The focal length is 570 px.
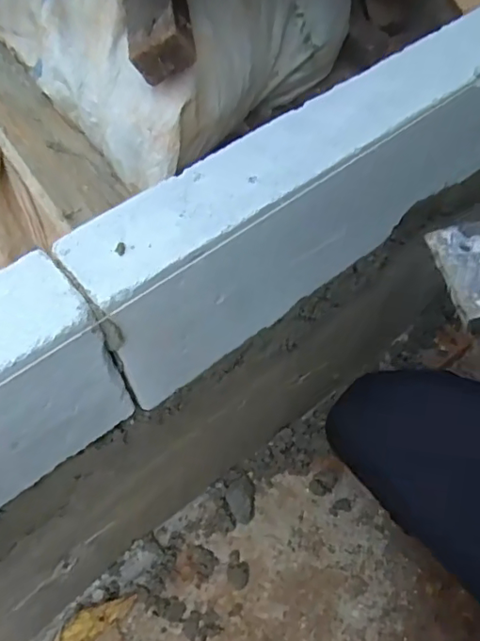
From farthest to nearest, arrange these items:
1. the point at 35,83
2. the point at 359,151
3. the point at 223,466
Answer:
the point at 35,83 > the point at 223,466 > the point at 359,151

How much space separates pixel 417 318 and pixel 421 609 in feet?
1.171

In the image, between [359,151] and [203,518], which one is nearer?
[359,151]

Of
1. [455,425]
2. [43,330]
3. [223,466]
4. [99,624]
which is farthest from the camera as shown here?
[223,466]

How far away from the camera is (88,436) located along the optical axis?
0.462m

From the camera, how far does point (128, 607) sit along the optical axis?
1.972 ft

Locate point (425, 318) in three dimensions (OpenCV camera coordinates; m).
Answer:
(0.255, -0.003, 0.773)

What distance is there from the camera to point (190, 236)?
407mm

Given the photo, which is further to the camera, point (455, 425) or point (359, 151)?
point (455, 425)

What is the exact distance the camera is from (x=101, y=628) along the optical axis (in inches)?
23.24

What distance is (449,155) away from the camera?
1.845 feet

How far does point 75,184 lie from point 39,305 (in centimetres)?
39.9

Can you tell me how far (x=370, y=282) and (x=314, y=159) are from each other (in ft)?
0.670

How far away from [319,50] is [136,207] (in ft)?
2.339

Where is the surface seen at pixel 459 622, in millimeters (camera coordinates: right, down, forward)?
(240, 329, 616)

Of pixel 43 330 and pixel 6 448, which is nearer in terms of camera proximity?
pixel 43 330

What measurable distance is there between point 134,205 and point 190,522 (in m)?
0.387

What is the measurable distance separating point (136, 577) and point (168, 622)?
5.6 cm

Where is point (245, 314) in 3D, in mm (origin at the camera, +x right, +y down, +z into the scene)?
(5, -5, 500)

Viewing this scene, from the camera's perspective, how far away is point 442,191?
0.607m

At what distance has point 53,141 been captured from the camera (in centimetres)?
75.3

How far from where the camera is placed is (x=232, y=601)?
0.612 metres

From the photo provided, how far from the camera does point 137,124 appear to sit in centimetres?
75.5
